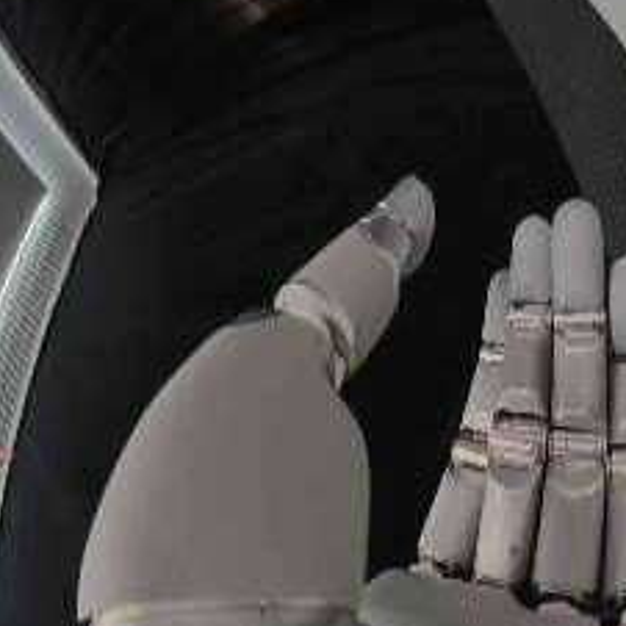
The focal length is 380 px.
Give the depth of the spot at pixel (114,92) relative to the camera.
5.3 feet
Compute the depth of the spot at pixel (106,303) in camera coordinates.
5.0 feet
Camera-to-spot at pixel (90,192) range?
5.8 feet
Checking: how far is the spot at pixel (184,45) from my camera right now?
4.9 feet
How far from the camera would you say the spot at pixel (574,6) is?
0.8 feet
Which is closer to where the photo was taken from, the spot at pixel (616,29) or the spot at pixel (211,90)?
the spot at pixel (616,29)
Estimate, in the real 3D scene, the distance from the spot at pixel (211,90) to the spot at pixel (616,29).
5.8 feet
